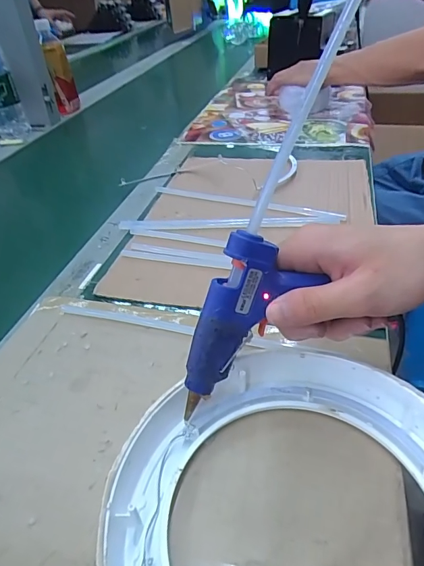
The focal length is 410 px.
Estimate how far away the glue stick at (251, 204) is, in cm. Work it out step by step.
Endpoints: (158, 188), (345, 219)
Real size ≈ 24.8 cm
Apparent size = sqrt((345 - 158)^2 + (219 - 188)^2) = 190 px
Distance = focal length * real size / apparent size = 410 * 24.8 / 190 = 53.5 cm
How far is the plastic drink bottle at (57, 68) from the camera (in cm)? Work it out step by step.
Endpoints: (43, 19), (70, 114)
Real size ≈ 22.0 cm
Apparent size = sqrt((70 - 43)^2 + (114 - 19)^2) = 99 px
Distance = focal length * real size / apparent size = 410 * 22.0 / 99 = 91.1 cm
